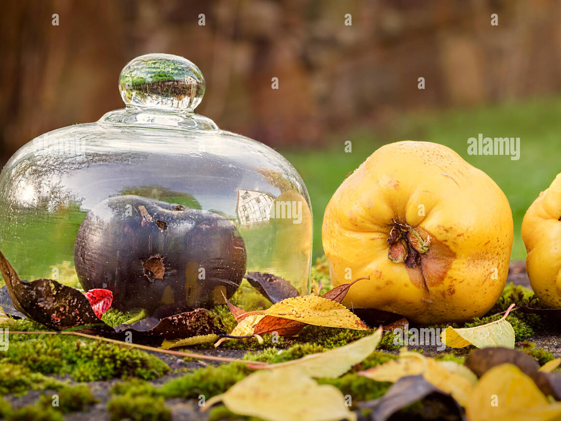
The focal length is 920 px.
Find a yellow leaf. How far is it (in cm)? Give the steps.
Pixel: (285, 399)
Endpoints: (209, 399), (356, 415)
Apparent span = sqrt((356 - 209)^2 + (415 - 399)^2) = 148 px
Real span ≈ 5.2 cm
Distance = focal length * real span / apparent span = 920 * 5.2 / 148 = 32.3 cm
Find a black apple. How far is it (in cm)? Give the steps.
Pixel: (158, 255)
Endpoints: (76, 243), (246, 266)
Apparent span = sqrt((246 - 76)^2 + (266 - 243)^2) = 172 px
Real span ≈ 8.1 cm
Distance = focal length * real span / apparent span = 920 * 8.1 / 172 = 43.3 cm
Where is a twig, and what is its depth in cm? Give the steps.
Pixel: (138, 346)
Endpoints: (10, 331), (263, 363)
Apparent span = sqrt((263 - 10)^2 + (363 - 331)^2) = 255 px
Real span ≈ 10.8 cm
Distance = focal length * real span / apparent span = 920 * 10.8 / 255 = 39.0 cm
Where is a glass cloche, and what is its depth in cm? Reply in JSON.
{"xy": [151, 200], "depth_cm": 44.2}
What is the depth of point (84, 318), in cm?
40.9
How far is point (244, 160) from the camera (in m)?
0.48
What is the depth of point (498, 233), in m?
0.46
